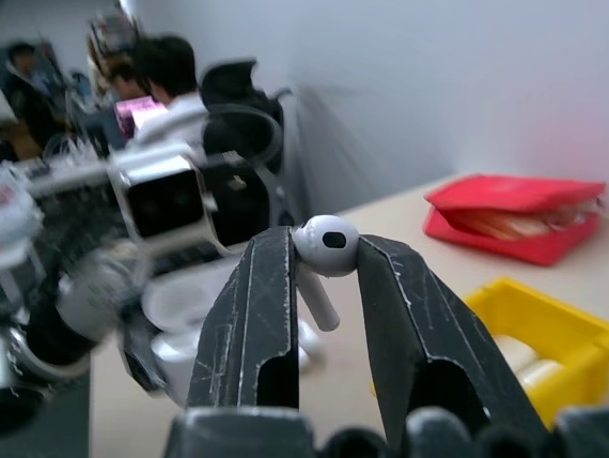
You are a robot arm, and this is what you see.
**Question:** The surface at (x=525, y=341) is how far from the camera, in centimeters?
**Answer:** about 41.0 centimeters

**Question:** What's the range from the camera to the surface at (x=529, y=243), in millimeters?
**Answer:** about 564 millimeters

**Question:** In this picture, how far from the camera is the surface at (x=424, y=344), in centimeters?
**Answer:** about 6.2 centimeters

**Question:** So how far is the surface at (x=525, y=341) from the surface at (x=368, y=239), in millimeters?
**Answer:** about 388 millimeters

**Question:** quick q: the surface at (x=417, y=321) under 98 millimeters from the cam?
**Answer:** yes

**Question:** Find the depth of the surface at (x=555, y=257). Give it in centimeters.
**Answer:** about 56.8 centimeters

